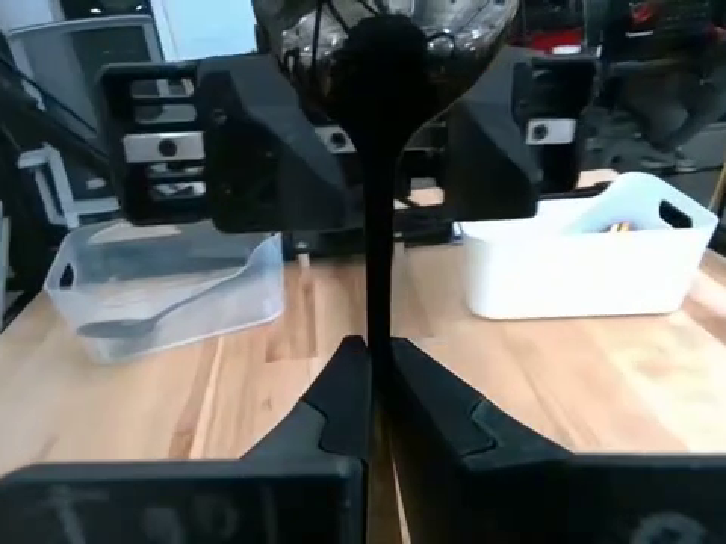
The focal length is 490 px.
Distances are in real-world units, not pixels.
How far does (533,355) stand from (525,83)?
0.258 m

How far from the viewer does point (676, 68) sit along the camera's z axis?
201.1 cm

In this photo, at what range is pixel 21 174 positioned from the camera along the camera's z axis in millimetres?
497

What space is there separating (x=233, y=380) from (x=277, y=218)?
261mm

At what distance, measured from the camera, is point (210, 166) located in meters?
0.167

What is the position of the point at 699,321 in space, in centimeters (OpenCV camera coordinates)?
(27.4, 4.0, 41.3)

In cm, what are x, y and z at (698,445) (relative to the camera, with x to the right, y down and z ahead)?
(20.2, 10.5, 30.6)

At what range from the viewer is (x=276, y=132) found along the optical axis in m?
0.146

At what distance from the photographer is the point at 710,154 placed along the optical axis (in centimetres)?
310.4

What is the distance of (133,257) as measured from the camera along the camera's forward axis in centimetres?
51.9

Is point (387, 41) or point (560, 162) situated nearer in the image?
point (387, 41)

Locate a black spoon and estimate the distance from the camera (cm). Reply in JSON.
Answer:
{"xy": [375, 91], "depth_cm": 7.5}

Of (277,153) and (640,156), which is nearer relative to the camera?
(277,153)

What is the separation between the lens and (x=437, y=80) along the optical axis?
75mm

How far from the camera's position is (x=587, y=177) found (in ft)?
2.308

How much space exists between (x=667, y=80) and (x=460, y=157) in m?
3.201

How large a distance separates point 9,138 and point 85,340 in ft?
0.798
